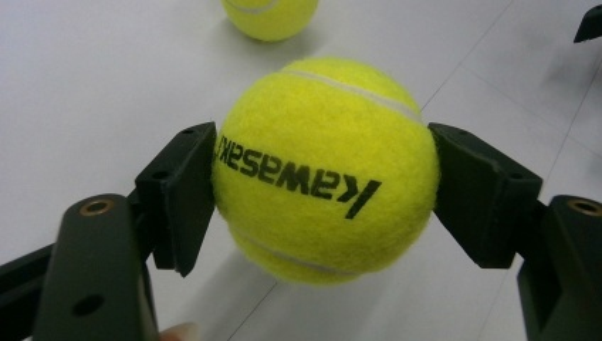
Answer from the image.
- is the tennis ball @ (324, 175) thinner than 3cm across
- no
